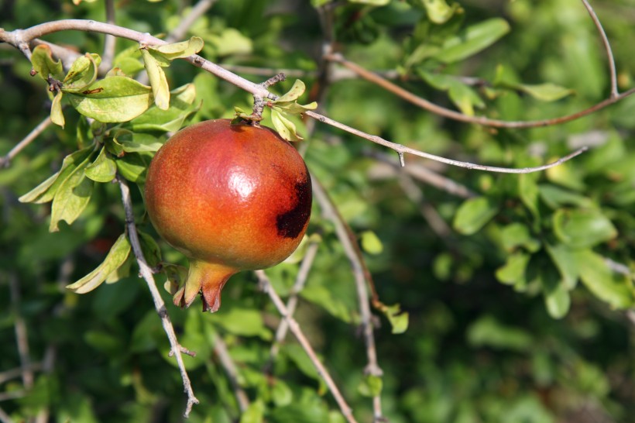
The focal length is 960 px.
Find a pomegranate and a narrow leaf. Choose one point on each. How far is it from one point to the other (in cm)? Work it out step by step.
Pomegranate: at (227, 203), depth: about 41.7 cm
Narrow leaf: at (112, 99), depth: about 46.2 cm
Offset in the image plane: about 7.8 cm
Depth offset = 46.2 - 41.7 = 4.5 cm
Distance = sqrt(offset in the image plane^2 + depth offset^2) = sqrt(7.8^2 + 4.5^2) = 9.0 cm
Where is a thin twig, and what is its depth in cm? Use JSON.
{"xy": [441, 159], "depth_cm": 42.7}
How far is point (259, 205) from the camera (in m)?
0.421
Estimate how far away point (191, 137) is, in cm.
43.0
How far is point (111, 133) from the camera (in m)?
0.488
